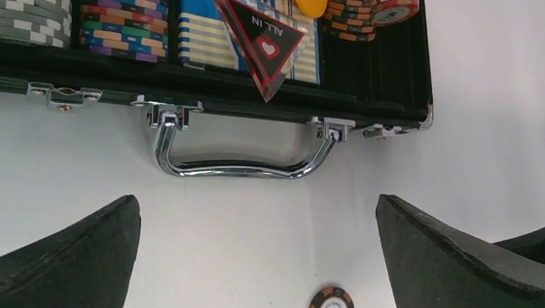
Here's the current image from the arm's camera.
Point [154, 39] lies at roughly 18.5 cm from the camera.
The depth of point [25, 112] is 19.2 cm.
A string stretched from point [517, 156] to point [372, 154] would measure 21.7 cm.
The distance between the lens and point [517, 156] is 44.0 cm.
Between point [341, 175] and point [331, 129], the one that lies farther from the camera is point [341, 175].
